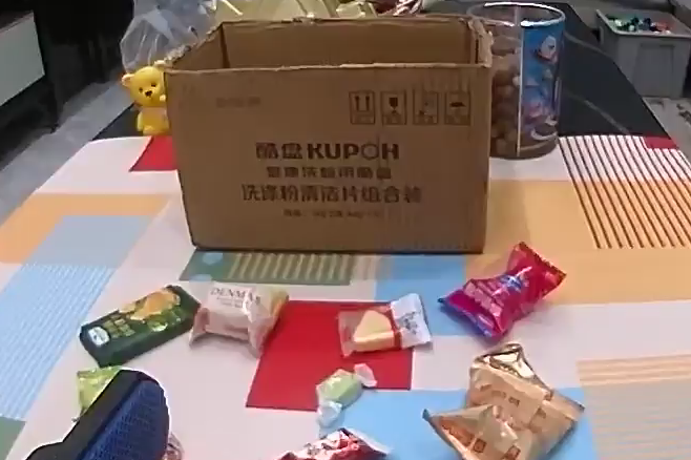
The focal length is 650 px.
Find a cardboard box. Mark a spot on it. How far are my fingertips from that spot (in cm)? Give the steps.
Where the fingertips would meet: pixel (438, 360), depth ≈ 12.9 cm
Cardboard box: pixel (316, 134), depth ≈ 44.4 cm
Ahead = object depth − fingertip depth = 44.4 − 12.9 = 31.5 cm
Right of the fingertips ≈ -8.2 cm
Down from the fingertips ≈ -6.9 cm
Total distance = √(ahead² + right² + down²) = √(31.5² + (-8.2)² + (-6.9)²) = 33.3 cm
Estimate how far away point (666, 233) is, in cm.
51.9
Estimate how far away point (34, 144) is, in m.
1.725
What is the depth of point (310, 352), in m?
0.399
